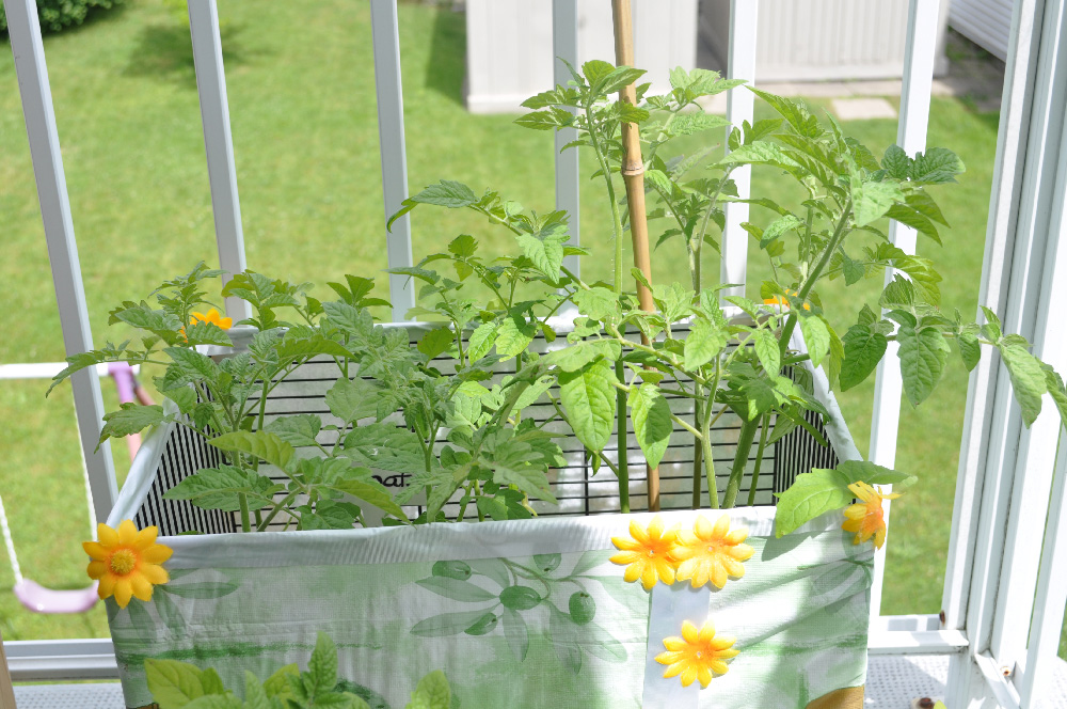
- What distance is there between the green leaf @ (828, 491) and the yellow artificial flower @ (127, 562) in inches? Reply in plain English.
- Just about 15.3 inches.
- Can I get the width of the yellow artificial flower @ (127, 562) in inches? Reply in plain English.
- 2.0 inches, roughly.
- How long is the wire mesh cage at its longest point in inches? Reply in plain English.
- About 19.9 inches, I think.
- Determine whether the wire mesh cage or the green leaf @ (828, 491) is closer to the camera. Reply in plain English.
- Looks like the green leaf.
